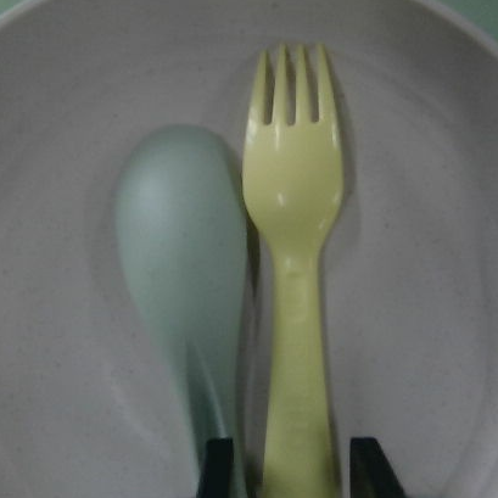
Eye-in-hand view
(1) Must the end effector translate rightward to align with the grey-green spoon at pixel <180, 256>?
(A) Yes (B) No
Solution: B
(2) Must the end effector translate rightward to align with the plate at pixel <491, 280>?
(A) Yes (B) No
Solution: A
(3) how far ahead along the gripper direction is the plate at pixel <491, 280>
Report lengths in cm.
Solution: 0.6 centimeters
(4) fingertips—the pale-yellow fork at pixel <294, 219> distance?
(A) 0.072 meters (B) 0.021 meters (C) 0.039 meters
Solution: A
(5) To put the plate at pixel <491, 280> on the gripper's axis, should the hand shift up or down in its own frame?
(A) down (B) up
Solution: B
